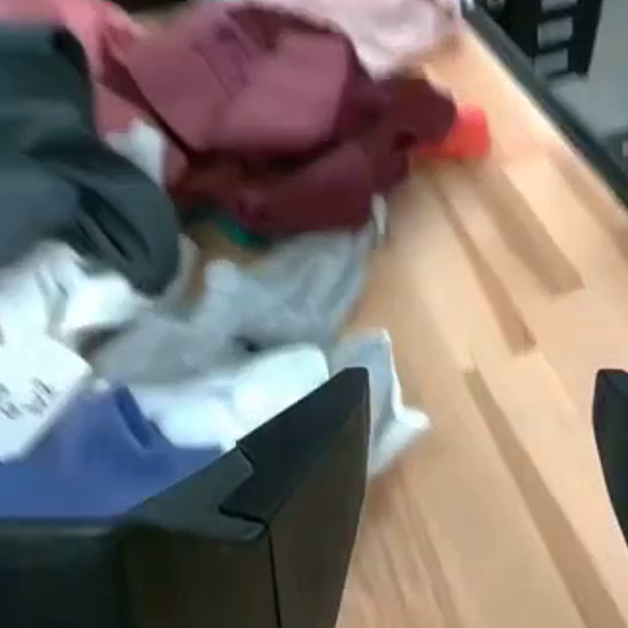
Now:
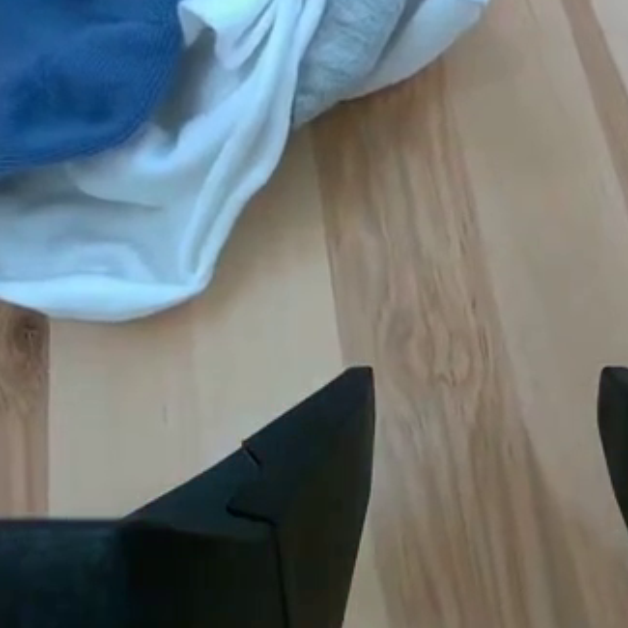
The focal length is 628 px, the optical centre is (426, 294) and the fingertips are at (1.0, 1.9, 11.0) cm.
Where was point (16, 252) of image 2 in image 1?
out of view
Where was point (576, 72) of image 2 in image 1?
[492, 449]
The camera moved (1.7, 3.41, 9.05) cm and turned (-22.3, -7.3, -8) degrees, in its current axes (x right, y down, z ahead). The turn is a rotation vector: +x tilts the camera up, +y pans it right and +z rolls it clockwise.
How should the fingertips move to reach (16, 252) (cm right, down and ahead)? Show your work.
Same point in image 1: out of view, so can't triangulate
Depth by eye ≈ 17.8 cm
Right of the camera ≈ -11.8 cm
Down from the camera ≈ -1.2 cm
Offset = (right, down, depth) - fingertips = (-11.8, -1.2, 17.8) - (1.0, 1.9, 11.0) = (-12.8, -3.1, 6.8) cm
Between the fingers? no
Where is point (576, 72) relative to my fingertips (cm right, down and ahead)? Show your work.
Same point in image 1: (492, 449)
Lens distortion: small
With the camera's turn undone = (492, 449) rotated by (22.3, 7.3, 8) degrees = (568, 215)
Disparity in y = 215 - 72 = 143 px
Pixels from centre = 215 - 294 = -79 px
Depth = (focal length * move down - pixels from centre * move ahead) / disparity = (628 * 3.41 - (-79) * 9.05) / 143 = (2141.48 - (-714.95)) / 143 = 2856.43 / 143 = 20.0 cm
Right of the camera = (x - centre x) * depth / focal length = (576 - 426) * 20.0 / 628 = 4.8 cm
Down from the camera = (y - centre y) * depth / focal length = (72 - 294) * 20.0 / 628 = -7.1 cm
Offset = (right, down, depth) - fingertips = (4.8, -7.1, 20.0) - (1.0, 1.9, 11.0) = (3.8, -9.0, 9.0) cm
Between the fingers? no
